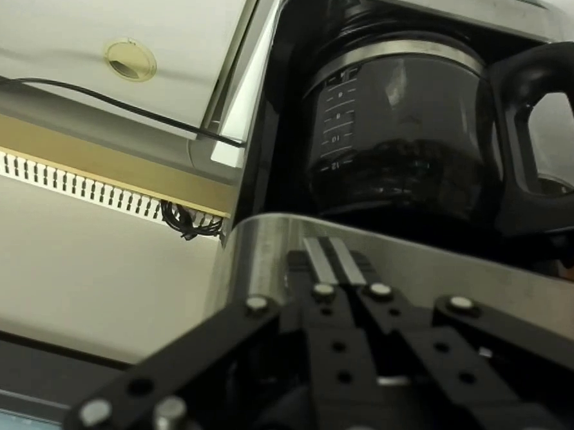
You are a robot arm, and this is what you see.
Ranking the point at (169, 271) and the point at (520, 422) by distance from the camera, which comes out farther? point at (169, 271)
The point at (45, 272) closer than 1000 mm to the lens? (yes/no) Yes
For the point at (258, 123) and the point at (288, 232), how much farther from the camera is the first, in millimetres? 169
How much distance separates the camera from the point at (131, 104), in millimetres? 658
Report the depth value at the point at (168, 65). In millimetres, please. 600
